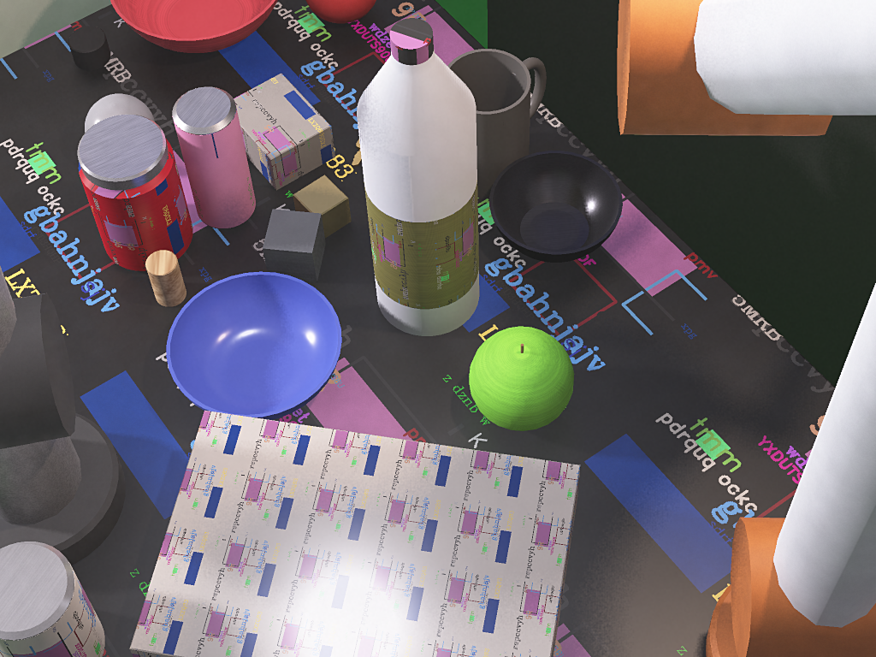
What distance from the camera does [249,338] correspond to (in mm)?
1311

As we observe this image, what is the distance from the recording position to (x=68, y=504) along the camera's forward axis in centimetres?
119.3

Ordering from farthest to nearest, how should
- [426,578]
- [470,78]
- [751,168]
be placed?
[751,168], [470,78], [426,578]

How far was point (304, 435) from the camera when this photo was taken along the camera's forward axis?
1.196 m

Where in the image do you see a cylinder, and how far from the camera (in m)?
[89, 48], 1.479 m

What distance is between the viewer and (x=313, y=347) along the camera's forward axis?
1297mm

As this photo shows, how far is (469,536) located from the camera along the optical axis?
1.142 m

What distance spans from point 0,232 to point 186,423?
27.4cm

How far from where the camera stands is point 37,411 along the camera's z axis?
1048 mm

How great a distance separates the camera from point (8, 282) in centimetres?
135.8

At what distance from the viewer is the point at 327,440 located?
1.193 m

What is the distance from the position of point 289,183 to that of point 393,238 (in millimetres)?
233

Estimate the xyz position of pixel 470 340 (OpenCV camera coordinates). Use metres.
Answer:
(0.027, 0.010, 1.308)

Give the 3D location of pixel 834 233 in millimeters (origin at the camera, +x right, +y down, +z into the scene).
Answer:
(395, -95, 1548)

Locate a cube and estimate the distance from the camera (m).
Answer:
(324, 204), 1.351 m

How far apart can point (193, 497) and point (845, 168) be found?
2.316 ft

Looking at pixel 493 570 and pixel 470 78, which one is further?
pixel 470 78

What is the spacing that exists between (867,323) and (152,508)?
660mm

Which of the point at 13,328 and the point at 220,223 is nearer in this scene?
the point at 13,328
